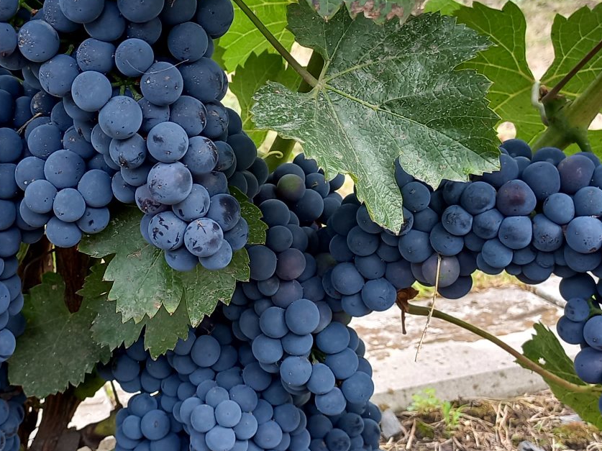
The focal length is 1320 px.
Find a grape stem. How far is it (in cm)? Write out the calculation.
Pixel: (500, 344)
Edge pixels: (406, 302), (590, 394)
Size in pixels = √((590 - 406)² + (394 - 302)²) = 206 px
Physical size ≈ 9.1 cm
Depth = focal length · physical size / size in pixels = 1320 · 9.1 / 206 = 58.3 cm
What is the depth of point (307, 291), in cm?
53.2
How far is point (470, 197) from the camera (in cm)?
49.7
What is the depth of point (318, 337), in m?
0.538
